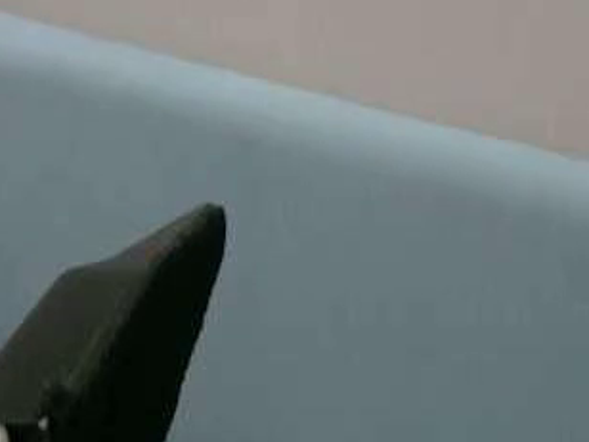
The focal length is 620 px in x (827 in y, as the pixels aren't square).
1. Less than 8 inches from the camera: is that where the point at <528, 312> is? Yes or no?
No
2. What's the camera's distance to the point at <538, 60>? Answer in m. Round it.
Close to 0.56 metres.
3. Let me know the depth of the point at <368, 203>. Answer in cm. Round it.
41 centimetres, roughly.
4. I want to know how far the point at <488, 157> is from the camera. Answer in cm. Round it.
It's 38 centimetres away.
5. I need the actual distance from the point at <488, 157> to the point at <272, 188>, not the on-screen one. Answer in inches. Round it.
About 6 inches, straight-line.
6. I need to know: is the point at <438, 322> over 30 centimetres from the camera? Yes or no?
Yes
